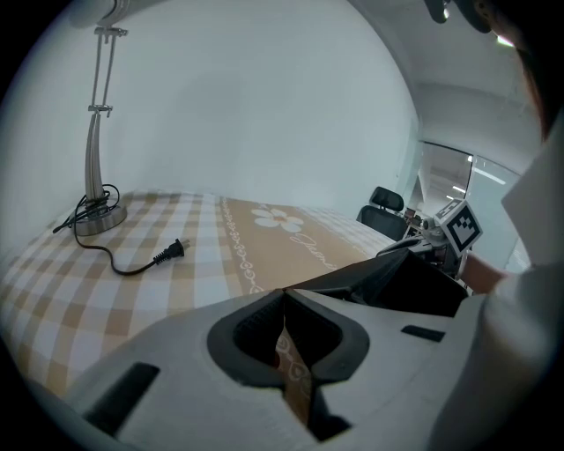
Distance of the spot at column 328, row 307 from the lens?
7 centimetres
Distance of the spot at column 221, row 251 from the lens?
22 centimetres
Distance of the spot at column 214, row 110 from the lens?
32 centimetres
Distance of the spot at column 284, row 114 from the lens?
43 centimetres
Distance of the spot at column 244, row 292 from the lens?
15 centimetres
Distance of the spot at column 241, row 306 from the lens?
7 centimetres
